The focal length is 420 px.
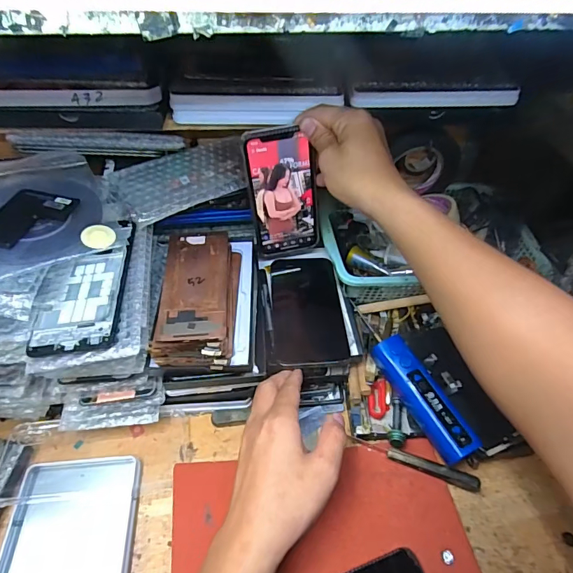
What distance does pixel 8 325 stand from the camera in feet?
1.124

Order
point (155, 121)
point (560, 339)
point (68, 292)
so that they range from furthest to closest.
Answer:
point (155, 121) > point (68, 292) > point (560, 339)

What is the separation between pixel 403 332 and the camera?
0.512 m

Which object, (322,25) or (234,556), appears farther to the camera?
(234,556)

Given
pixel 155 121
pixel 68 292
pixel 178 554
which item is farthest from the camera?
pixel 155 121

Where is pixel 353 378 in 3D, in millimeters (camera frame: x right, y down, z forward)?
(73, 99, 448)

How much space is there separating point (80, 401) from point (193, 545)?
0.164 meters

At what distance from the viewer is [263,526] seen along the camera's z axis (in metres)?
0.288

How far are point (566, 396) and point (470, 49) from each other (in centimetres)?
39.0

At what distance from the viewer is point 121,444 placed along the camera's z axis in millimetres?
412

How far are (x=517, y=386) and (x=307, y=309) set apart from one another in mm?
342

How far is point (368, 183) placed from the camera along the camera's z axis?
14.45 inches

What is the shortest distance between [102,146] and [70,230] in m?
0.098

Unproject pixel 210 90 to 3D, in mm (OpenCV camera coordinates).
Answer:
(-76, -196, 416)

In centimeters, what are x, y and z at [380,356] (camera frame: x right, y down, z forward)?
(9.9, 7.4, 43.9)

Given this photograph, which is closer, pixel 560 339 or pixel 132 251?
pixel 560 339

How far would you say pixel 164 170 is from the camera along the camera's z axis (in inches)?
18.35

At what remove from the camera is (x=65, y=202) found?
408mm

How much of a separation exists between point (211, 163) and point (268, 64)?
123 millimetres

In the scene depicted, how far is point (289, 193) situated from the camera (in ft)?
1.529

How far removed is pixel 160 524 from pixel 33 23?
1.234 ft

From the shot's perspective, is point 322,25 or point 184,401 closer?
point 322,25

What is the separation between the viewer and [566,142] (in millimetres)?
444
